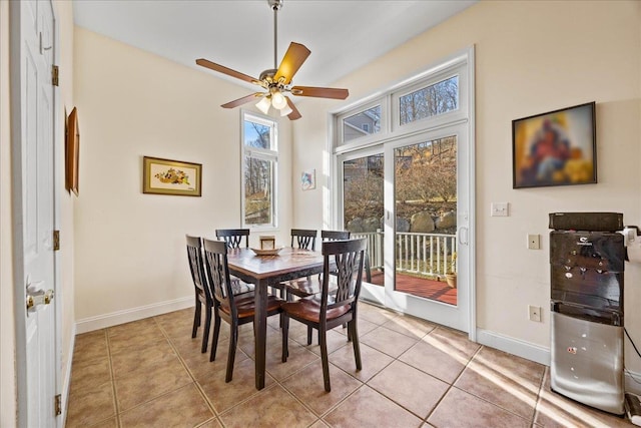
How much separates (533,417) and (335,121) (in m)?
3.61

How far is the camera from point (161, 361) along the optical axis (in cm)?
214

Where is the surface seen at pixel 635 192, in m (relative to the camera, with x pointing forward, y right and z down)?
(1.73, 2.01, -0.13)

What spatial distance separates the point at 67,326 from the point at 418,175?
11.1ft

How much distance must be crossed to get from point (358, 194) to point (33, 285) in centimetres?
323

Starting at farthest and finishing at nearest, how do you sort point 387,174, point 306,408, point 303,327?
point 387,174 → point 303,327 → point 306,408

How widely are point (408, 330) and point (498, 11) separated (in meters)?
2.97

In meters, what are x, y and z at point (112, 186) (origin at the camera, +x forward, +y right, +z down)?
(2.86, -2.19, -0.29)

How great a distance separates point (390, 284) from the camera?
3.23 meters

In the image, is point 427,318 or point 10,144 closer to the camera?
point 10,144

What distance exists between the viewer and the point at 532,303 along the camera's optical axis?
214 cm

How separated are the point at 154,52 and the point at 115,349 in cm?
314

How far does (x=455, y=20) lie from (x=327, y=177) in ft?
7.32

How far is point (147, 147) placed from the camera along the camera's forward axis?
309cm

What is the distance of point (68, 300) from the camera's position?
212 centimetres

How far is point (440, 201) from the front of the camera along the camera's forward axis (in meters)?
2.86

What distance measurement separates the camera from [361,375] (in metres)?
1.95

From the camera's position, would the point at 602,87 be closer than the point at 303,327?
Yes

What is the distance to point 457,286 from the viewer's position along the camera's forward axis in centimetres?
267

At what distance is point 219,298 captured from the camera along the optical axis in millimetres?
2031

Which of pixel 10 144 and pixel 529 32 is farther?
pixel 529 32

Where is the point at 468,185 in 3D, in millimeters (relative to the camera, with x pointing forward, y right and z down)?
(2541, 1386, -263)

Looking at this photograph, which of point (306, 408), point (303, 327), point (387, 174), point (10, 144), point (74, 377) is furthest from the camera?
point (387, 174)
